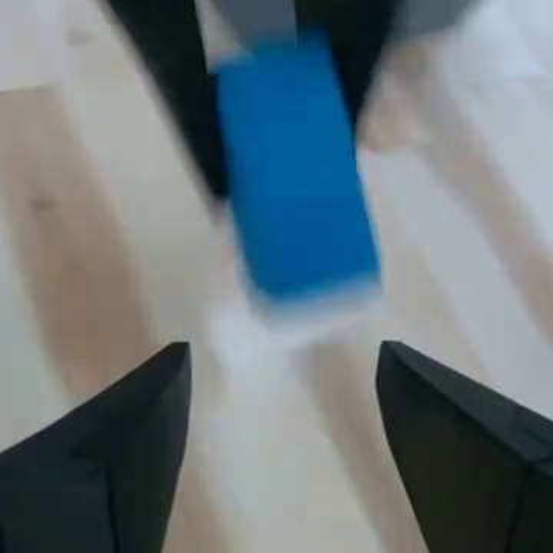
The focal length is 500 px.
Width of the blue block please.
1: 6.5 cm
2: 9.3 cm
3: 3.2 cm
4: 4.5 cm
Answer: 3
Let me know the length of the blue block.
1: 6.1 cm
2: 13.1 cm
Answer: 1
